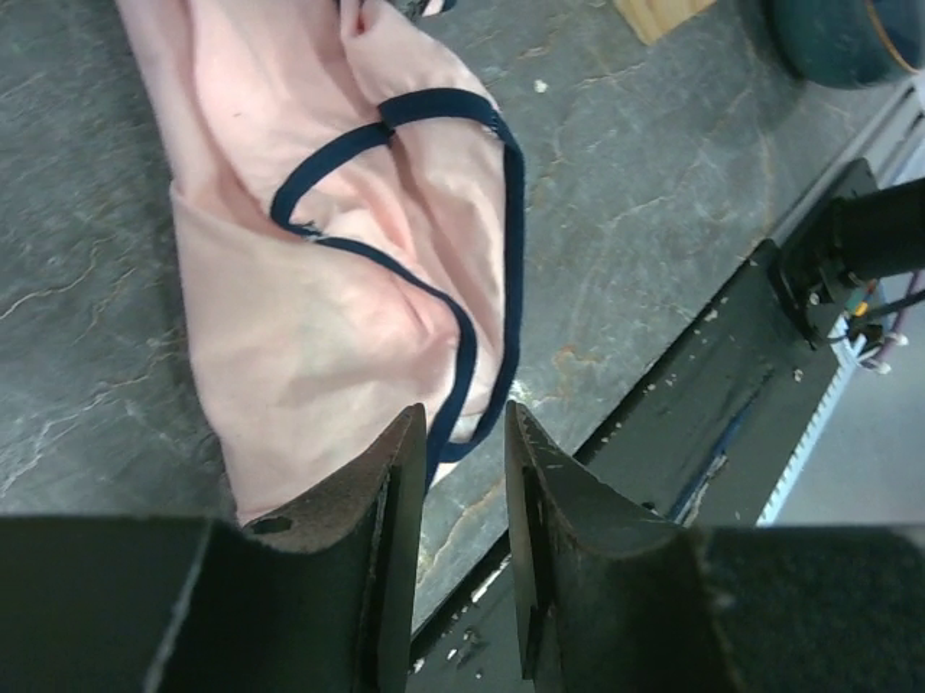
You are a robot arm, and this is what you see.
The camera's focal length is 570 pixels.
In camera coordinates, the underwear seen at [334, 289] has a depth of 193 mm.
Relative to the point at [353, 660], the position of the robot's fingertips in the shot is higher.
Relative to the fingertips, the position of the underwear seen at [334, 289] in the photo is higher.
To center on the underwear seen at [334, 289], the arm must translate left.
